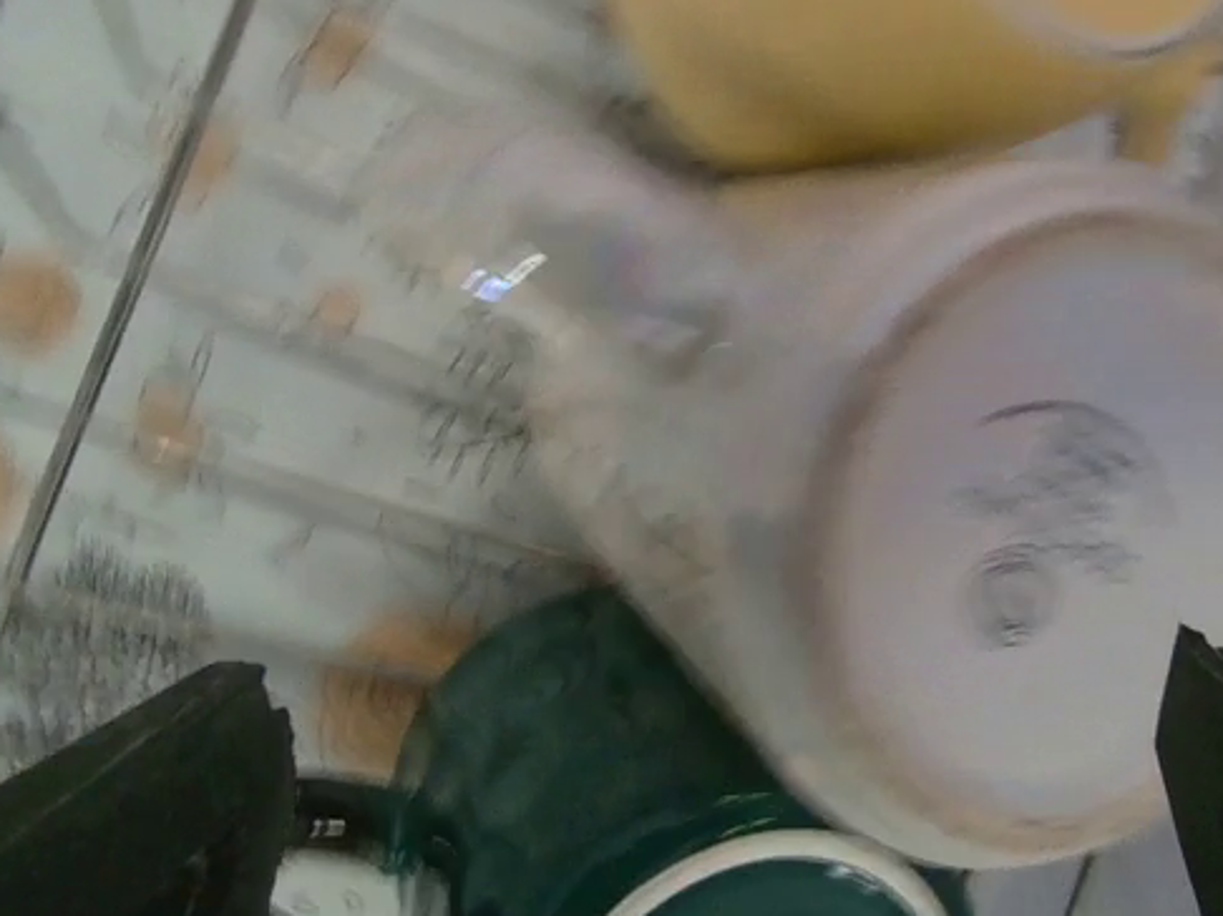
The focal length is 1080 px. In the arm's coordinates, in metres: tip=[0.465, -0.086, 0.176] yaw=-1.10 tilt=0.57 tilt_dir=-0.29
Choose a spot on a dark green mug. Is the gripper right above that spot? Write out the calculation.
Dark green mug: pixel (585, 806)
Where the gripper would land: (474, 459)
Error right in the image ~ 0.001 m
Error up in the image ~ -0.036 m
Image right, in the arm's axes = (cos(yaw), sin(yaw)) = (cos(-1.10), sin(-1.10)) = (0.454, -0.891)
Image up, in the arm's axes = (-sin(yaw), cos(yaw)) = (0.891, 0.454)
Move = error right * image right + error up * image up = 0.001 * (0.454, -0.891) + (-0.036) * (0.891, 0.454) = (-0.032, -0.017) m
New position = tip + move = (0.465, -0.086) + (-0.032, -0.017) = (0.433, -0.103) m
Distance to move = sqrt((-0.032)**2 + (-0.017)**2) = 0.036 m
Lined up (within 0.02 m)? 0.036 >= 0.02, so no
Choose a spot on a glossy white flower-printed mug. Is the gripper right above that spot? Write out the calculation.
Glossy white flower-printed mug: pixel (939, 454)
Where the gripper would land: (474, 459)
Error right in the image ~ 0.029 m
Error up in the image ~ 0.019 m
Image right, in the arm's axes = (cos(yaw), sin(yaw)) = (cos(-1.10), sin(-1.10)) = (0.454, -0.891)
Image up, in the arm's axes = (-sin(yaw), cos(yaw)) = (0.891, 0.454)
Move = error right * image right + error up * image up = 0.029 * (0.454, -0.891) + 0.019 * (0.891, 0.454) = (0.030, -0.017) m
New position = tip + move = (0.465, -0.086) + (0.030, -0.017) = (0.495, -0.103) m
Distance to move = sqrt(0.030**2 + (-0.017)**2) = 0.034 m
Lined up (within 0.02 m)? 0.034 >= 0.02, so no
